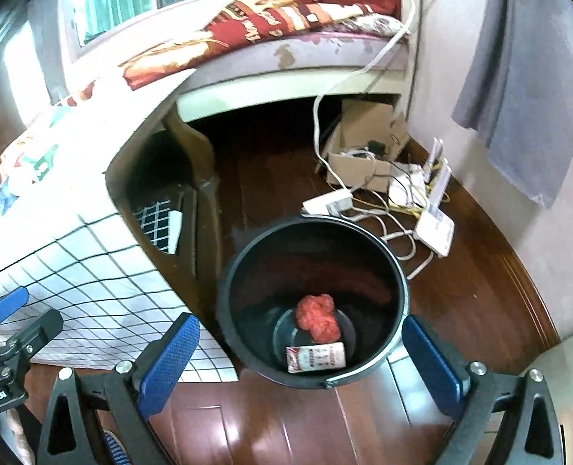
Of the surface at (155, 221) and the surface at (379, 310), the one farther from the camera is the surface at (155, 221).
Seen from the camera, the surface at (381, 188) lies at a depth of 28.0 inches.
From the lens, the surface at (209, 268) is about 20.3 inches away.
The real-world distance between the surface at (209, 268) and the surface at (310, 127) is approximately 32.5 inches.
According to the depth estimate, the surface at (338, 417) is 14.1 inches from the camera.
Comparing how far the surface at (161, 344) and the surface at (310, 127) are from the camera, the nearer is the surface at (161, 344).
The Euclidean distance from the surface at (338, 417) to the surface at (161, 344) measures 17.3 inches.
